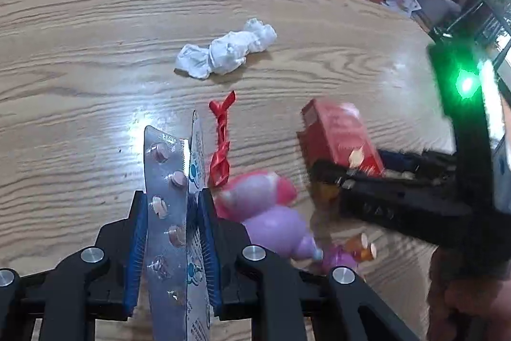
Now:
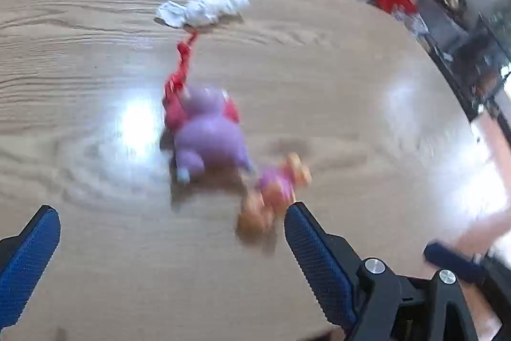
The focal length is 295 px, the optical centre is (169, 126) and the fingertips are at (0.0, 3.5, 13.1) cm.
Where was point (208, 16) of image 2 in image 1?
[237, 61]
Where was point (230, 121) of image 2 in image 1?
[286, 207]
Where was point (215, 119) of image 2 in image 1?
[271, 211]
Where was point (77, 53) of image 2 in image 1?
[93, 133]
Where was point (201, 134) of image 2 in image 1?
[263, 232]
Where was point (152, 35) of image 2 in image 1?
[176, 94]
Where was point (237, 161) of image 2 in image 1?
[303, 252]
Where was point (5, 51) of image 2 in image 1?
[3, 138]
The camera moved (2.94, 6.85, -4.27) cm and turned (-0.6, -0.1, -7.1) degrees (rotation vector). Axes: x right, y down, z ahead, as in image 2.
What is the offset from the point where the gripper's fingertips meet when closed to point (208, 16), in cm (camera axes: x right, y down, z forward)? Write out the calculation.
Match in image 1: (237, 61)
Lens distortion: too large to triangulate
Estimated depth ~ 32.0 cm
Right of the camera ~ 4.6 cm
Down from the camera ~ -12.6 cm
From the fingertips = (right, down, depth) - fingertips = (4.6, -12.6, 32.0) - (0.0, 3.5, 13.1) = (4.6, -16.1, 18.9) cm
Would the fingertips close on that exact spot? no
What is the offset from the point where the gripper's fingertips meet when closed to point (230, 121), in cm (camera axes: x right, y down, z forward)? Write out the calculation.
Match in image 1: (286, 207)
Lens distortion: too large to triangulate
Estimated depth ~ 21.7 cm
Right of the camera = (x - centre x) * depth / focal length = (230 - 169) * 21.7 / 295 = 4.5 cm
Down from the camera = (y - centre y) * depth / focal length = (121 - 126) * 21.7 / 295 = -0.4 cm
From the fingertips = (right, down, depth) - fingertips = (4.5, -0.4, 21.7) - (0.0, 3.5, 13.1) = (4.5, -3.9, 8.6) cm
Would the fingertips close on that exact spot? no
